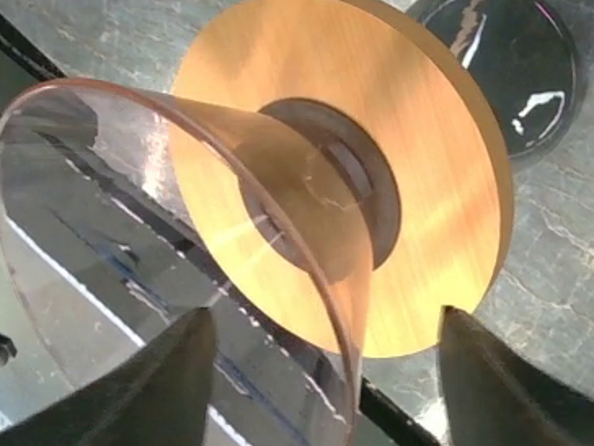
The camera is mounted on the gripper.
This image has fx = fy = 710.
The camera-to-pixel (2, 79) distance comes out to 18.5 centimetres.
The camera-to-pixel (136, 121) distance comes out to 16.1 centimetres.
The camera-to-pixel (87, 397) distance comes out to 9.7 centimetres.
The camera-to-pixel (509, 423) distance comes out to 8.5 centimetres.
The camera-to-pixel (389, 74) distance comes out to 18.5 centimetres.
